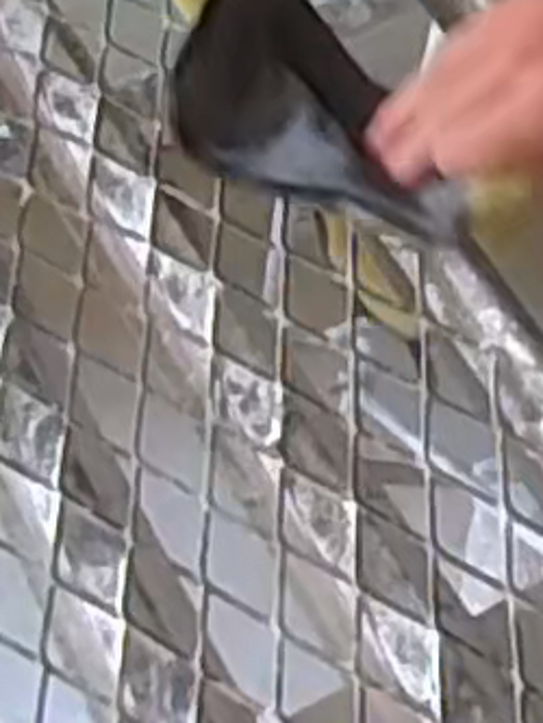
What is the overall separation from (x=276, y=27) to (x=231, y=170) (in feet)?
0.237

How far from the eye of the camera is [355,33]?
129.0 centimetres

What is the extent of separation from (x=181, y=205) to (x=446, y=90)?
0.111 metres

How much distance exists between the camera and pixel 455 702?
0.449 meters

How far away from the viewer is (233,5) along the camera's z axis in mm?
555

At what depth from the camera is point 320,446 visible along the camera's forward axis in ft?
1.601

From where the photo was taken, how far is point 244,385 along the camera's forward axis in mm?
496

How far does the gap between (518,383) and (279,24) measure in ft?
0.586

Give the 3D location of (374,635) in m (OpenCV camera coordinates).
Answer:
(0.033, 0.090, 0.459)

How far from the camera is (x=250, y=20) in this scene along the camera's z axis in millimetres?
555

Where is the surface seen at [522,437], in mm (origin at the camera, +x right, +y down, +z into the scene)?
(88, 27, 499)

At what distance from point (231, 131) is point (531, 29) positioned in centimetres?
12.7

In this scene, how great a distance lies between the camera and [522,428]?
500mm

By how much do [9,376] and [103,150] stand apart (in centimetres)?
10.5

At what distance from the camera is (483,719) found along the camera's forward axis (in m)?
0.447

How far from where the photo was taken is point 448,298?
52.1cm

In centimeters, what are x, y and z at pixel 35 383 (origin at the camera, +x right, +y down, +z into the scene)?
(-8.6, 0.8, 49.1)
